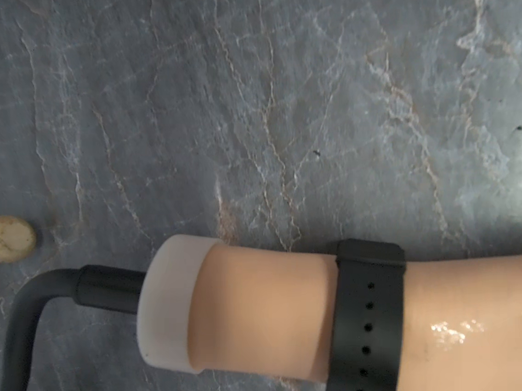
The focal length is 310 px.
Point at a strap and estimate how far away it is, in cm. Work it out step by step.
Pixel: (367, 312)
Endpoints: (333, 330), (401, 336)
Apparent size = √((401 − 333)² + (336 − 330)²) = 68 px
True size ≈ 2.1 cm
Distance from the camera = focal length × true size / apparent size = 310 × 2.1 / 68 = 9.6 cm
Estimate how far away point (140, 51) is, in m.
0.140
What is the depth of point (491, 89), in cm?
11.5
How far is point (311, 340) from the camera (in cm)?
10.8
